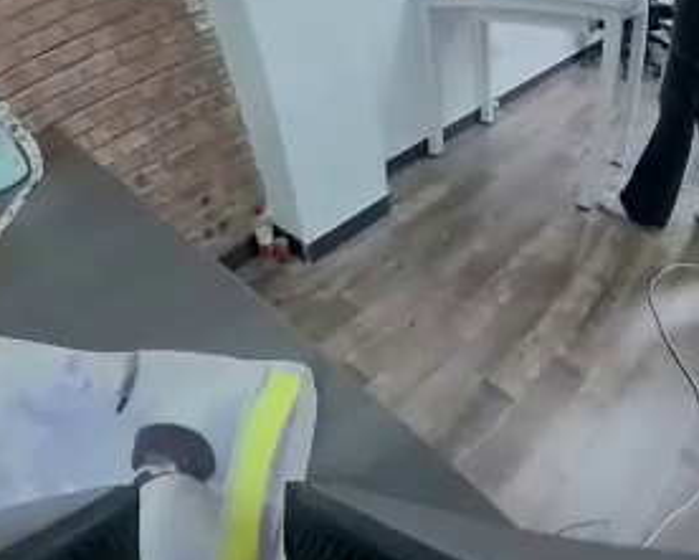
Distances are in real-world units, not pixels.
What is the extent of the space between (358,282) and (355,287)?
0.107ft

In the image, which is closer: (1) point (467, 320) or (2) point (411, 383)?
(2) point (411, 383)

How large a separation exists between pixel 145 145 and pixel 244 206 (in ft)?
1.619

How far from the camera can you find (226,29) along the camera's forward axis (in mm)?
1093

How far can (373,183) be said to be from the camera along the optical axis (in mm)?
1691

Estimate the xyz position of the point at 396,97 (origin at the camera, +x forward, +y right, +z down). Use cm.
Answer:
(184.3, 25.8, -87.1)

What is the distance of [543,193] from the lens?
182.6 cm

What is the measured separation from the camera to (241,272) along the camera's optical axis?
1.582 metres

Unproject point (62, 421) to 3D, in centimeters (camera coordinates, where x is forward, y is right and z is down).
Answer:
(14.6, -13.7, 7.2)

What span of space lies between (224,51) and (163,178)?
1.624 ft

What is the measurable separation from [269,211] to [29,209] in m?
1.226

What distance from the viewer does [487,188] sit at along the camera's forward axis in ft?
6.191

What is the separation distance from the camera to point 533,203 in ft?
5.811

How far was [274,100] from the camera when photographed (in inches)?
46.53

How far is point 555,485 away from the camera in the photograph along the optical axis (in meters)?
0.910

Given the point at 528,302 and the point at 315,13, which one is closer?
the point at 315,13

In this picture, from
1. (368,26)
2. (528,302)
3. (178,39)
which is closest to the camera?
(178,39)

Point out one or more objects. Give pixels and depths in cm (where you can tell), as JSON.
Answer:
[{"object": "cable", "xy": [680, 361]}, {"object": "person", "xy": [697, 36]}, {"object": "book", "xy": [39, 416], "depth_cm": 14.7}, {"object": "grey table", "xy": [89, 267], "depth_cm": 26.9}]
